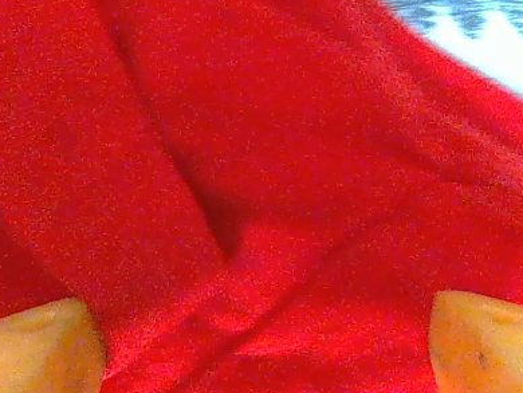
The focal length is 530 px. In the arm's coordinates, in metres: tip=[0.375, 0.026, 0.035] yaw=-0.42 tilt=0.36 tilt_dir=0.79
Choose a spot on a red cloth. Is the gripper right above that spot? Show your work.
Red cloth: at (122, 93)
Spot straight below the gripper: (260, 290)
Gap right in the image: about -0.026 m
Gap up in the image: about 0.040 m
Image right, in the arm's axes = (cos(yaw), sin(yaw)) = (cos(-0.42), sin(-0.42)) = (0.913, -0.408)
Image up, in the arm's axes = (-sin(yaw), cos(yaw)) = (0.408, 0.913)
Move = gap right * image right + gap up * image up = -0.026 * (0.913, -0.408) + 0.040 * (0.408, 0.913) = (-0.007, 0.047) m
Target = tip + move = (0.375, 0.026) + (-0.007, 0.047) = (0.368, 0.073) m
Length of the move = sqrt((-0.007)^2 + 0.047^2) = 0.048 m
Lined up (within 0.02 m)? 0.048 >= 0.02, so no
